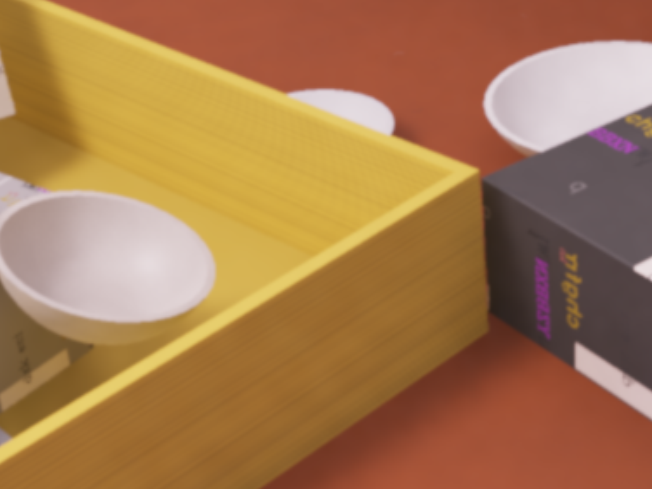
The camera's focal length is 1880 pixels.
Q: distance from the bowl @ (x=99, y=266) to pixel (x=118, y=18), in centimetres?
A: ~34.9 cm
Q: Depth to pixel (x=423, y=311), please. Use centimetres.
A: I'd say 72.5 cm.
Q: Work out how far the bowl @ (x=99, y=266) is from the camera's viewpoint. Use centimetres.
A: Looks like 73.1 cm.
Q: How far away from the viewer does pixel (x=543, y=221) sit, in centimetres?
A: Depth: 71.1 cm.
